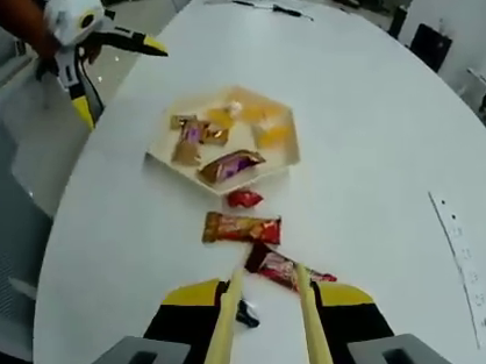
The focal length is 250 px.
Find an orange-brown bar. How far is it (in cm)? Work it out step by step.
Pixel: (241, 228)
Edges: (204, 227), (280, 229)
Apparent span = sqrt((280 - 204)^2 + (229 - 227)^2) = 76 px
True span: about 8.5 cm
Distance = focal length * true span / apparent span = 250 * 8.5 / 76 = 28.0 cm
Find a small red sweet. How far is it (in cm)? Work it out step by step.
Pixel: (244, 198)
Edges: (226, 198), (262, 198)
Apparent span = 262 - 226 = 36 px
True span: about 4.2 cm
Distance = focal length * true span / apparent span = 250 * 4.2 / 36 = 29.2 cm
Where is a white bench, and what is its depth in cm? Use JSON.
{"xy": [391, 193], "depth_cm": 35.1}
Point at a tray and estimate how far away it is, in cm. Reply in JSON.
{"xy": [287, 149], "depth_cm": 34.6}
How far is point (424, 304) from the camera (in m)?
0.238
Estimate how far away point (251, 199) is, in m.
0.282
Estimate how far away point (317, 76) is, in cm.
56.0
